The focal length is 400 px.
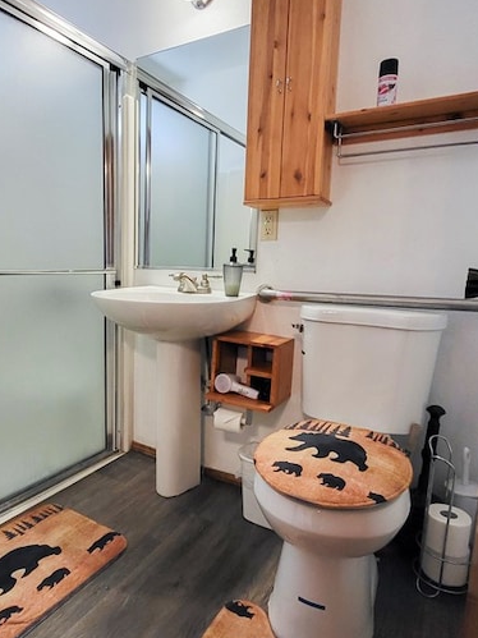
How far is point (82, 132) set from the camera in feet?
5.38

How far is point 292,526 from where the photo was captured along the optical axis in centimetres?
93

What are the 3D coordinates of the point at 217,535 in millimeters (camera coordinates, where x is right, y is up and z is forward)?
(-90, -790, 1440)

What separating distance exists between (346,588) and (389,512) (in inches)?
9.9

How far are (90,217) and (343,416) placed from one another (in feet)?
4.31

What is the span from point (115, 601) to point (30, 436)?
2.44 ft

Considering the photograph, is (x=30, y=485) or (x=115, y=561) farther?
(x=30, y=485)

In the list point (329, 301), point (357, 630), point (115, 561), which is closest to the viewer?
point (357, 630)

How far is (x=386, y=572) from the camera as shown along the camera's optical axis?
1.36m

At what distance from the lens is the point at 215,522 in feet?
4.94

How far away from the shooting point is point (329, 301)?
1516 millimetres

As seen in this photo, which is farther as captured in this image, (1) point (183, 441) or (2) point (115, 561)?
(1) point (183, 441)

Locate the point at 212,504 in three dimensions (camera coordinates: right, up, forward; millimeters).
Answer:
(-122, -762, 1616)

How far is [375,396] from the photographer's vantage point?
130cm

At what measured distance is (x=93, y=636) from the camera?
0.99m

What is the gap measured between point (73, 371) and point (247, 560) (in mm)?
1037

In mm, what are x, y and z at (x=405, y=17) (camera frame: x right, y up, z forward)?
(508, 949, 1354)

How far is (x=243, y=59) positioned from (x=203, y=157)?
0.39 metres

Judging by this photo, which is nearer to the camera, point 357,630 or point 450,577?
point 357,630

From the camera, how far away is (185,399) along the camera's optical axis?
161 cm

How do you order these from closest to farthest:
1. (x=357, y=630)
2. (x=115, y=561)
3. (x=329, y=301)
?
(x=357, y=630) → (x=115, y=561) → (x=329, y=301)

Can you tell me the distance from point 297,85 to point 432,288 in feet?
2.64

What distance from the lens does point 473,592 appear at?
69 centimetres
